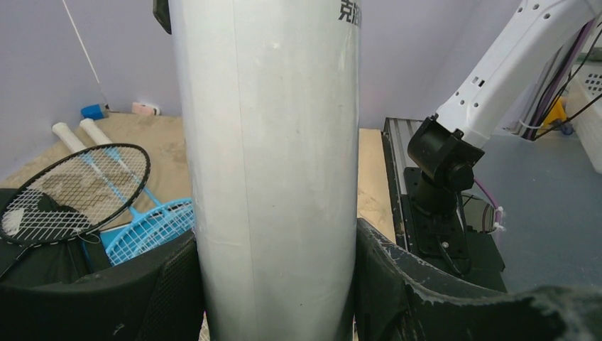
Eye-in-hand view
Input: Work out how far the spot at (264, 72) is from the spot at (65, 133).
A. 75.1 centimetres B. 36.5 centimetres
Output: A
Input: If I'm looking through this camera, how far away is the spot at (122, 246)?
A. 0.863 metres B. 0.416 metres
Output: B
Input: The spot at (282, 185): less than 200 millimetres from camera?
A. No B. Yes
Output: B
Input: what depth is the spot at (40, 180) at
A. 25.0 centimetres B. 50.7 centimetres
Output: B
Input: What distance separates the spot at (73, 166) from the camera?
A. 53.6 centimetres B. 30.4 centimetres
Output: A
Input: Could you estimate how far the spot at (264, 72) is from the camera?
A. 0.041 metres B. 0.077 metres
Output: B
